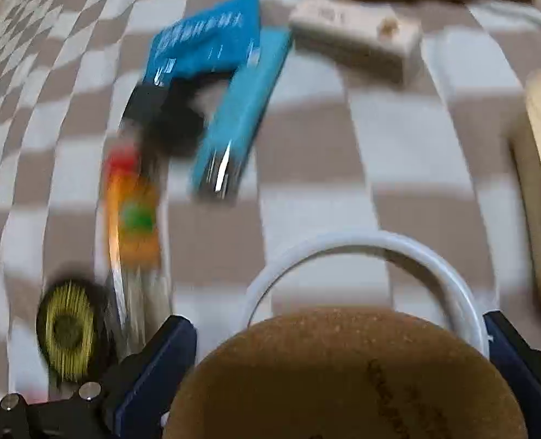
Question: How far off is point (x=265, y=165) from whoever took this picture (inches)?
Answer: Around 4.9 in.

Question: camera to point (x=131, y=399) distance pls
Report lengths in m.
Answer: Estimated at 0.069 m.

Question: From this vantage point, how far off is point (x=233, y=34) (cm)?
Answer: I'd estimate 13.6 cm.

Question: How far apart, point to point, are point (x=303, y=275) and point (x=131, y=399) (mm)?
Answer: approx 66 mm

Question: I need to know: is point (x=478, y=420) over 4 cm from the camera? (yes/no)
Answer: yes

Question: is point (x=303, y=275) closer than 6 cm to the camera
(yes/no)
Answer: no

